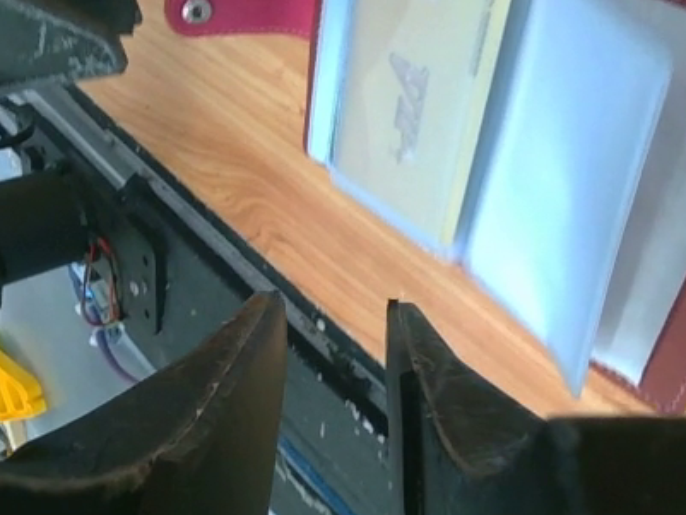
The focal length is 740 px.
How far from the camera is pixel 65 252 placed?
455 millimetres

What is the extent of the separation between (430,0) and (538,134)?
5.1 centimetres

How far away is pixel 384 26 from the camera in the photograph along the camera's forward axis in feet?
0.705

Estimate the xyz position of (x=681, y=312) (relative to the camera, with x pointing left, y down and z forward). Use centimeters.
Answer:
(-8.3, 1.3, 17.8)

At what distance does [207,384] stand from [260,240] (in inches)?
9.33

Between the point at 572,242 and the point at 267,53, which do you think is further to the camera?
the point at 267,53

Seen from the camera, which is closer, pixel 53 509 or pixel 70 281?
pixel 53 509

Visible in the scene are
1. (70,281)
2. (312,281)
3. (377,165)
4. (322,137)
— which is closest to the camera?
(377,165)

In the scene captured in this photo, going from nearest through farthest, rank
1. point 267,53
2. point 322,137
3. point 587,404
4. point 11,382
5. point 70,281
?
point 587,404 < point 322,137 < point 267,53 < point 70,281 < point 11,382

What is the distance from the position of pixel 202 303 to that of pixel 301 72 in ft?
0.556

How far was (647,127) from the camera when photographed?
13.9cm

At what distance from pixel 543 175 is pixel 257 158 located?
0.157 metres

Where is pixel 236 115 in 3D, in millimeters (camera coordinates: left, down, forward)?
(45, -61, 313)

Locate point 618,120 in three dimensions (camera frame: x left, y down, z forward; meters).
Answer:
(-0.057, -0.028, 0.148)

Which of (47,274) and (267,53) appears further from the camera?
(47,274)

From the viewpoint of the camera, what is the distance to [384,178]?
0.778 feet

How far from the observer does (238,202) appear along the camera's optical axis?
1.101 feet

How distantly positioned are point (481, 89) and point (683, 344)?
0.273ft

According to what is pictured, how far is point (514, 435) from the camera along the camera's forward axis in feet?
0.256

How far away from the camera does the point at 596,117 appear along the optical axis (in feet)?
0.510

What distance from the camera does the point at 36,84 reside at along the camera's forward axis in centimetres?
20.0

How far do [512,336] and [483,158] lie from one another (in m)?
0.060

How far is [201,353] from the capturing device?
110 mm
